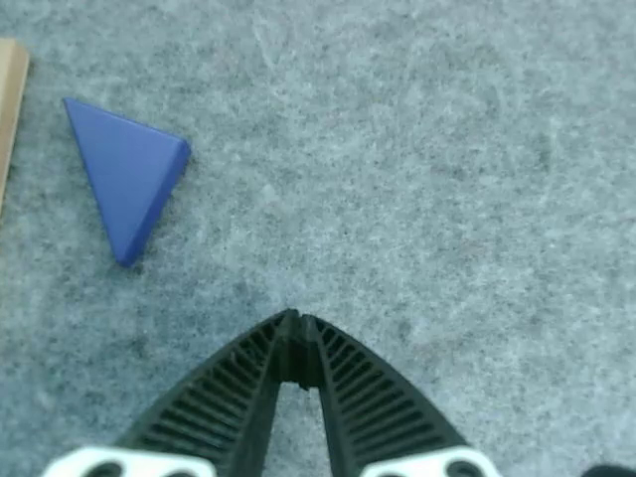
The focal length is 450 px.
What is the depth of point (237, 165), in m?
0.157
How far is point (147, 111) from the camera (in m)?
0.164
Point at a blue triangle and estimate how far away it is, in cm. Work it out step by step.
Position in the image: (124, 174)
Opposite edges: (90, 184), (190, 151)
Size in the image = √((190 − 90)² + (184 − 151)²) = 105 px
Physical size ≈ 3.4 cm
Distance = focal length × physical size ÷ size in the image = 450 × 3.4 ÷ 105 = 14.6 cm
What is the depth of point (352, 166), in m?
0.156
